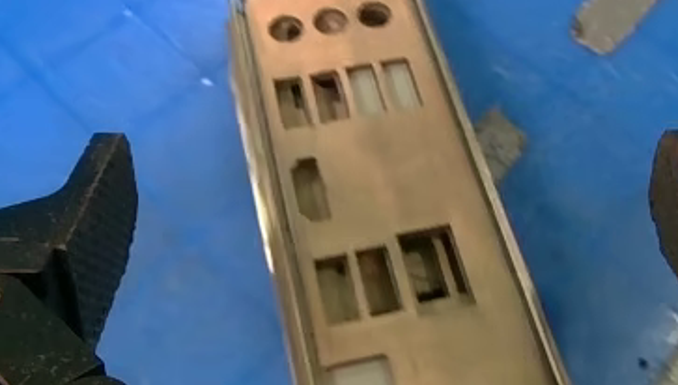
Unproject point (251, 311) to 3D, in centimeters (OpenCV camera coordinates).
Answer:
(-1.8, 2.4, 17.0)

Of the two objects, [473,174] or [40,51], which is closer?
[473,174]

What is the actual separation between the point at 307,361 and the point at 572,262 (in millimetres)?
64

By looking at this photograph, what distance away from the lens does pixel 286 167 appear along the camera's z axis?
0.556 feet

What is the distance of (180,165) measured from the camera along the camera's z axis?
185 mm

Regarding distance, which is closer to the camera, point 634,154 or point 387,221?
point 387,221

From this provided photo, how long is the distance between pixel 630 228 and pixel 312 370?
7.9 cm

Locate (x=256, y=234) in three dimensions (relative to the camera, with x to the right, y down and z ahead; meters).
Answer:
(-0.018, 0.009, 0.178)

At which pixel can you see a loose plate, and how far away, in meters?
[389, 243], 0.161 meters

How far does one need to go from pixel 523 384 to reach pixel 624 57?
3.76 inches

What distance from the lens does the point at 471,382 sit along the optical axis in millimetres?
150

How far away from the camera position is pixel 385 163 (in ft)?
0.56

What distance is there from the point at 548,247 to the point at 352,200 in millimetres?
46

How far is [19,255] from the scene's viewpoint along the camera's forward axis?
118 mm

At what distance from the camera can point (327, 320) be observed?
0.16 meters

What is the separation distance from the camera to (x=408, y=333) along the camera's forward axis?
0.15 m

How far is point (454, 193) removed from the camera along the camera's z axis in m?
0.17
